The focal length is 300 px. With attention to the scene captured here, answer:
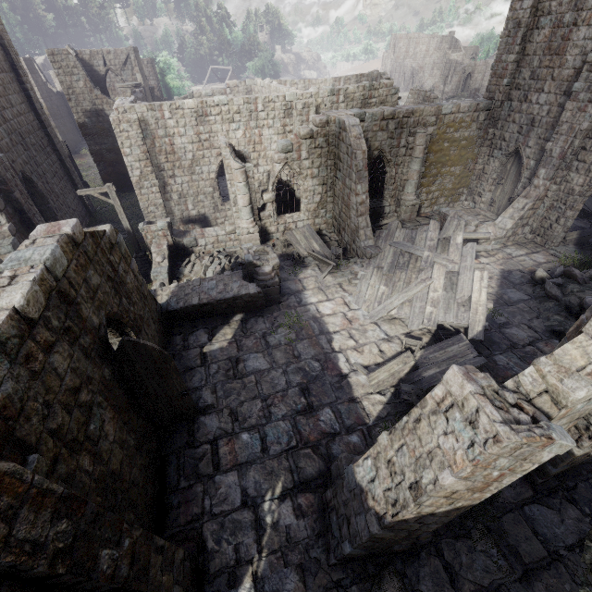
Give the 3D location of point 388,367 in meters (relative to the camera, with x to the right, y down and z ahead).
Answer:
(3.01, 2.32, 9.58)

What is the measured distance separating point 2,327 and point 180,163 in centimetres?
1579

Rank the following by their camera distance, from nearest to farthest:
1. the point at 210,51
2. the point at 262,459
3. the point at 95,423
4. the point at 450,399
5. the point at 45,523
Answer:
1. the point at 45,523
2. the point at 450,399
3. the point at 95,423
4. the point at 262,459
5. the point at 210,51

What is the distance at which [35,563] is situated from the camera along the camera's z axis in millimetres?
2936

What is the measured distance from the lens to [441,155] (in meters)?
17.4

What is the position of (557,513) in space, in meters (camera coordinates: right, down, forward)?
(6.08, 5.07, 6.89)

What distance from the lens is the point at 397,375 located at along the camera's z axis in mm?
9719

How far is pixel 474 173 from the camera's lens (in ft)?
61.7

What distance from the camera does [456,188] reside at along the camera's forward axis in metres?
19.2

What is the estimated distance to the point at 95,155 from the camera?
87.6ft

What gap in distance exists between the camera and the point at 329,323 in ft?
39.2

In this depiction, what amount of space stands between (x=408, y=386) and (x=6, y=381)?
8.96 metres

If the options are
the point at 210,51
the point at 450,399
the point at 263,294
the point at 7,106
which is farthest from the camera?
the point at 210,51

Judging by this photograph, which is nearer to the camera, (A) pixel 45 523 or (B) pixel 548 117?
(A) pixel 45 523

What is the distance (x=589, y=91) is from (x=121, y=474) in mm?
20904

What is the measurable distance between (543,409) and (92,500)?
770 centimetres

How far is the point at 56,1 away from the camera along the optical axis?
6450 centimetres

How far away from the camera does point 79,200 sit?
2164 cm

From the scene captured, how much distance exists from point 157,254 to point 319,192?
9.25 metres

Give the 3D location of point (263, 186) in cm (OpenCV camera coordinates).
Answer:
(-215, -717, 1936)

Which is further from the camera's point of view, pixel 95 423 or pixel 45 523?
pixel 95 423

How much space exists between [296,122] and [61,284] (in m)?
16.3

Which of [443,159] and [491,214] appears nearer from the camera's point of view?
[443,159]
